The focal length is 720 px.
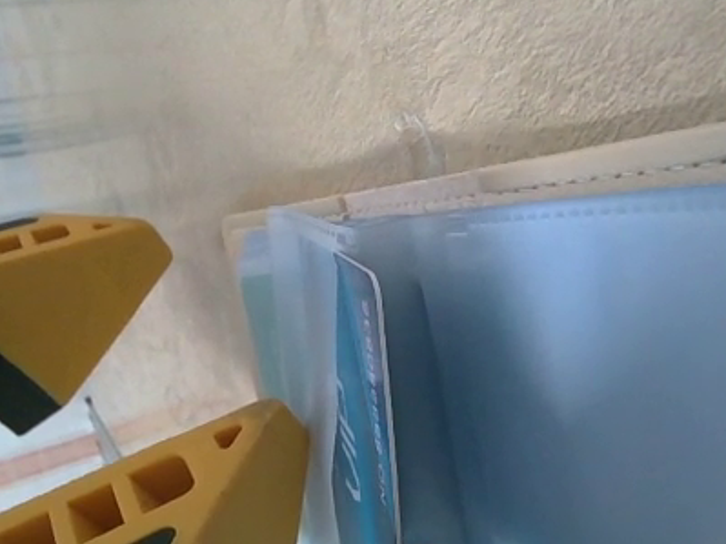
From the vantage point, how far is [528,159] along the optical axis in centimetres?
8.8

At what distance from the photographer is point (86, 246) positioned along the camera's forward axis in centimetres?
21.0

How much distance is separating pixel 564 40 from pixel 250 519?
0.308 feet

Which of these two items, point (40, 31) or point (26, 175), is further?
point (26, 175)

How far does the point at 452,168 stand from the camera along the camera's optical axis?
103 mm

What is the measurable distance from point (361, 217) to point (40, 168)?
0.461 metres

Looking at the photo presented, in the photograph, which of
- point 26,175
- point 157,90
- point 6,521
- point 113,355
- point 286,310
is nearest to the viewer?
point 6,521

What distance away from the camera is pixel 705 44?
0.065m

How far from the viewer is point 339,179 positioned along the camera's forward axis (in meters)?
0.133

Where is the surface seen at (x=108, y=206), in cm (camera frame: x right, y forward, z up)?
(-11.6, 33.8, 2.9)

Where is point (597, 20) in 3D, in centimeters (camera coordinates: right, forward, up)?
(2.4, 7.5, 2.6)

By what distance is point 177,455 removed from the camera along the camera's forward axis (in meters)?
0.130

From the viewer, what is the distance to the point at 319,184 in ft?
0.460

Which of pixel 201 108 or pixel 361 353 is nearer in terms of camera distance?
pixel 361 353

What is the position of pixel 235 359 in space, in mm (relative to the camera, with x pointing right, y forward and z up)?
(-39, 220, -27)

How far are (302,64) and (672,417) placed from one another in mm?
92

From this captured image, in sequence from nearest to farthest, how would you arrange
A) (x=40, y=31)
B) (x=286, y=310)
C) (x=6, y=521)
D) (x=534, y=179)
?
1. (x=534, y=179)
2. (x=6, y=521)
3. (x=286, y=310)
4. (x=40, y=31)

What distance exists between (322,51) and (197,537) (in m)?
0.084

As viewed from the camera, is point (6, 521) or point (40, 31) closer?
point (6, 521)

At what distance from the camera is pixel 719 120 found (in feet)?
0.213

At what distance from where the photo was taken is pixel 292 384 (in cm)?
15.2

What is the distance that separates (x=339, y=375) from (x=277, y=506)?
1.33 inches

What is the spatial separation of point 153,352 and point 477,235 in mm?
264
